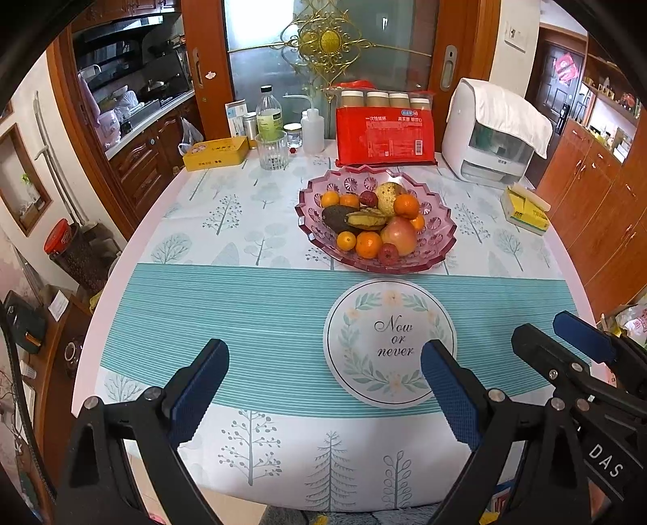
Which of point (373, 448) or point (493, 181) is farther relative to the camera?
point (493, 181)

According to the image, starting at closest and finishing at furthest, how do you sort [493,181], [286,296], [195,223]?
1. [286,296]
2. [195,223]
3. [493,181]

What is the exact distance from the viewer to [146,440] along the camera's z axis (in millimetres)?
46

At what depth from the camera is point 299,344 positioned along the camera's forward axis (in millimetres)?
338

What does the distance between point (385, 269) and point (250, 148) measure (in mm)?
600

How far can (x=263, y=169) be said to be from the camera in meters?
0.60

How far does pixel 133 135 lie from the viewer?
3.223 feet

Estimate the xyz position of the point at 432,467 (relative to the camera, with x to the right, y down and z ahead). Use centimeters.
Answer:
(14.6, 25.5, 22.9)

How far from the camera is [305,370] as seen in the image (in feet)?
1.04

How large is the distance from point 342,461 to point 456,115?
2.590 ft

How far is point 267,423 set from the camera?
272 mm

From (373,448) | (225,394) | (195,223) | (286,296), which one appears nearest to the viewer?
(373,448)

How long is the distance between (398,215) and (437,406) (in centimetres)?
30.9

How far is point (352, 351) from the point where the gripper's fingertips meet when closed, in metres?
0.22

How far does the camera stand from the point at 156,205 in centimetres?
53.4

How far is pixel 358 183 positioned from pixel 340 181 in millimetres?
40

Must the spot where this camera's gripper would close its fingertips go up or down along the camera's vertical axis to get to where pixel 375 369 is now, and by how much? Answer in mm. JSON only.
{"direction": "down", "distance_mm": 96}

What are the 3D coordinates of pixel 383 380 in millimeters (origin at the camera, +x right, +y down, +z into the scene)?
(83, 144, 307)

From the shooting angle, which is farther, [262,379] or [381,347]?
[381,347]

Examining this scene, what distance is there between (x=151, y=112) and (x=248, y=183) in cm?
142.7

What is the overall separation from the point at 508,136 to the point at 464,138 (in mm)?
139

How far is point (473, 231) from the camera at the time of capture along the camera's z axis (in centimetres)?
47.6

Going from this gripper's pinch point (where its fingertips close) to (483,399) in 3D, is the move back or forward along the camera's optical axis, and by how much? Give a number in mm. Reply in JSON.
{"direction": "back", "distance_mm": 66}

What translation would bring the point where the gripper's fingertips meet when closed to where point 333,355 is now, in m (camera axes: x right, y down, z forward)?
(0.015, 0.078, 0.199)

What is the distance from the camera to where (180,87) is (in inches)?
54.04

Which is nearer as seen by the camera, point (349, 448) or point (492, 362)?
point (349, 448)

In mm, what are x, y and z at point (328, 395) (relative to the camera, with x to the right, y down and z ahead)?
(8, 159, 296)
